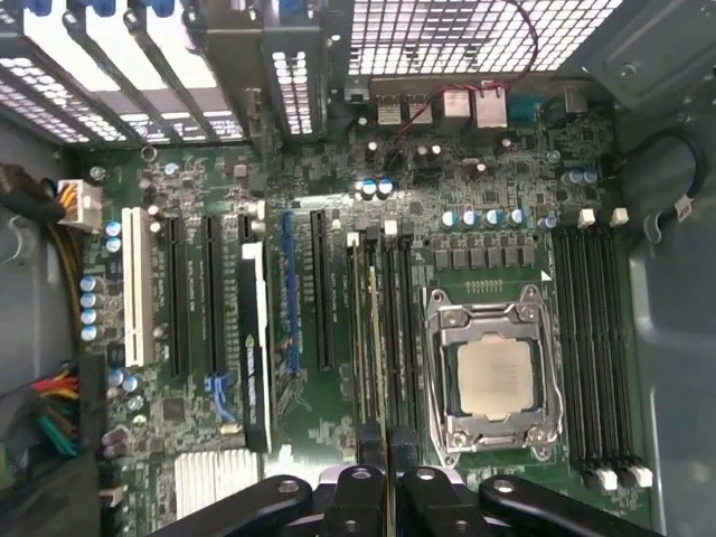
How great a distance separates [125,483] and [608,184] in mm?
333

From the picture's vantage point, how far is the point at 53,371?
22.3 cm

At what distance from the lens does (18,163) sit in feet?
0.691

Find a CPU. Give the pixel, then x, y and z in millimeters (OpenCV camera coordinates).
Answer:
[497, 378], at (80, 59, 252)

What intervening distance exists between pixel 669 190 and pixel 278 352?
0.221 metres

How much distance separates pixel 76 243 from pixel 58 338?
52 millimetres

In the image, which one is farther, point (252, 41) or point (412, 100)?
point (412, 100)

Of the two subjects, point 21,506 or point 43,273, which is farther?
point 43,273

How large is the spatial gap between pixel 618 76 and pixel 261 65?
0.170 meters

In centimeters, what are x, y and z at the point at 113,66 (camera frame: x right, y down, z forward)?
(-9.6, -8.2, 17.3)

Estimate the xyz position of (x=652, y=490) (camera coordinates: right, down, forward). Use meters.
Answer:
(0.174, 0.127, 0.257)

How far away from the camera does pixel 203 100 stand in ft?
0.675

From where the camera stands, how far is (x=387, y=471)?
13.3cm

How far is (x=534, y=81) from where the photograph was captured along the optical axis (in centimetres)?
24.2

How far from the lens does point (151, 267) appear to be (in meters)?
0.249

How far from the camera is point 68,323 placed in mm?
243

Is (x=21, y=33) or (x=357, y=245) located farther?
(x=357, y=245)

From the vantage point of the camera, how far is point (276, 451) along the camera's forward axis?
0.820 feet

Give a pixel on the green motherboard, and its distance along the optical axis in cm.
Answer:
(480,185), 26.7 cm
